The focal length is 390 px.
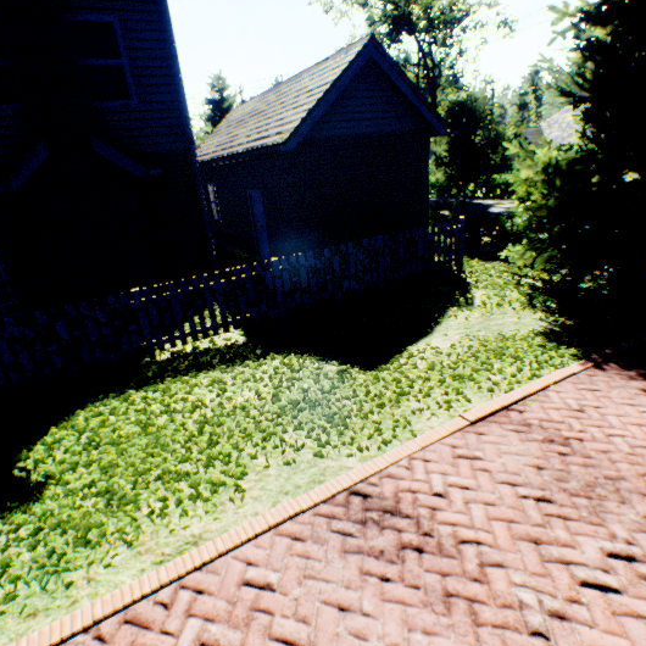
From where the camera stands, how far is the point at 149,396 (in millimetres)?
5899

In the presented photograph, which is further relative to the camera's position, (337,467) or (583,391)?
(583,391)

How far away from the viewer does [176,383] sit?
6263 mm

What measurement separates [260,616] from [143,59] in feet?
32.8

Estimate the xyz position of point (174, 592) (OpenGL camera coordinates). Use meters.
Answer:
(-1.22, -2.21, -3.17)

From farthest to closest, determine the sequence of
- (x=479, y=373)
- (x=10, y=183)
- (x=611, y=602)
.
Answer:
(x=10, y=183), (x=479, y=373), (x=611, y=602)

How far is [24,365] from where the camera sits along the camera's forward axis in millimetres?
6020

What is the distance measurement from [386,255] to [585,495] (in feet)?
20.5

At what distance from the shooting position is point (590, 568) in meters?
3.28

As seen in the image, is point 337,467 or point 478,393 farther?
point 478,393

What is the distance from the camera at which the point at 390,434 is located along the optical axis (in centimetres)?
505

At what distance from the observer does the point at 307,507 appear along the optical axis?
3.89 metres

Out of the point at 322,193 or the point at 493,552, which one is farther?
the point at 322,193

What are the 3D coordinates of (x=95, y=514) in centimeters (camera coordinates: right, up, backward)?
(-230, -193, -385)

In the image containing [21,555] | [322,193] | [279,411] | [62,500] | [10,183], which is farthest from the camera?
[322,193]

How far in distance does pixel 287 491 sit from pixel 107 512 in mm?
1834

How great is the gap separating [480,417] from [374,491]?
194 centimetres

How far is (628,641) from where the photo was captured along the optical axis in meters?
2.79

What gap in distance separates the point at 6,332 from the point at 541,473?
7513mm

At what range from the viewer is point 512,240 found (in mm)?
14366

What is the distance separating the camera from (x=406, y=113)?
38.9 ft

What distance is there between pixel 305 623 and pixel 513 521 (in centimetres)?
209

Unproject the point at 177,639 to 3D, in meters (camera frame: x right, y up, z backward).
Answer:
(-1.08, -2.32, -2.85)
